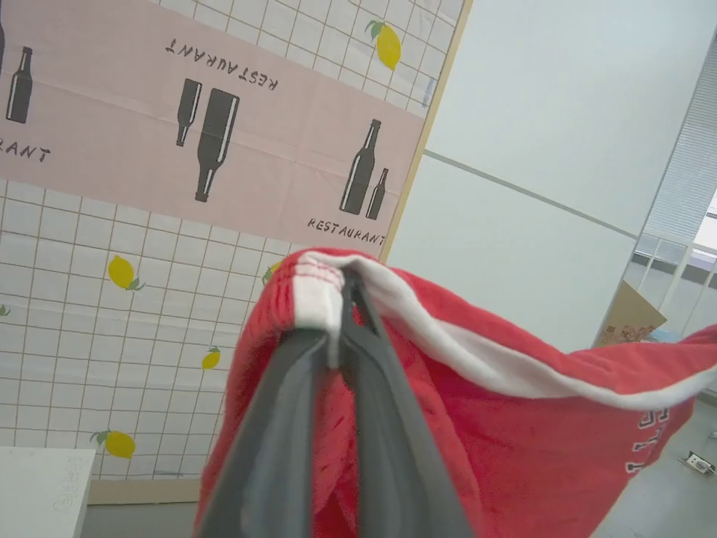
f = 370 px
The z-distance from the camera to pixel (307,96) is 0.60m.
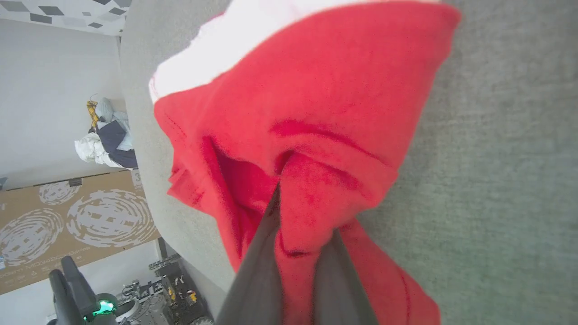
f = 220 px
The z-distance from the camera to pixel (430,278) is 0.10m.
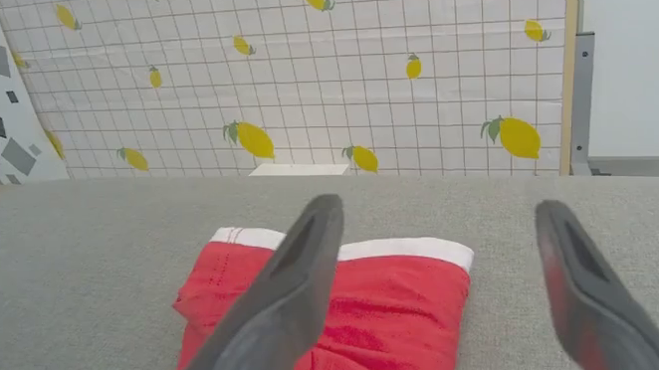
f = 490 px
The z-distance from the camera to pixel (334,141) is 1.09m.
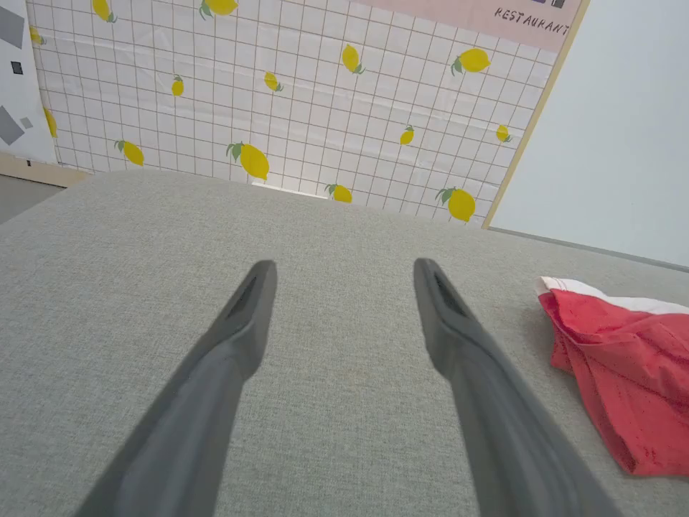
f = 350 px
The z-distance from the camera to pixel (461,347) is 0.08m.
